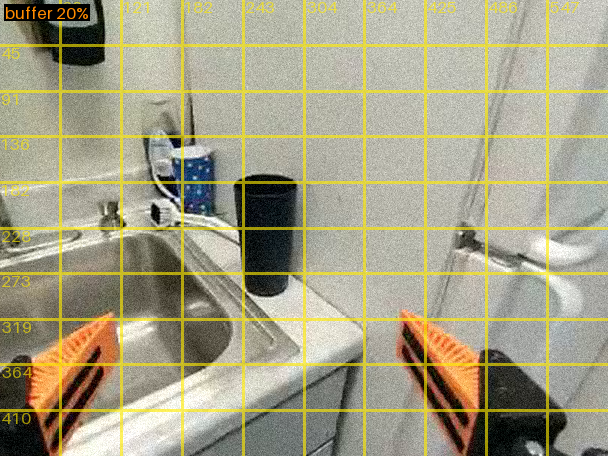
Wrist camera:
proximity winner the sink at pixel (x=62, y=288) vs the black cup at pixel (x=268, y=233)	The black cup.
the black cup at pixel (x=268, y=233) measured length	18 cm.
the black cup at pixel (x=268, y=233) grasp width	7 cm.
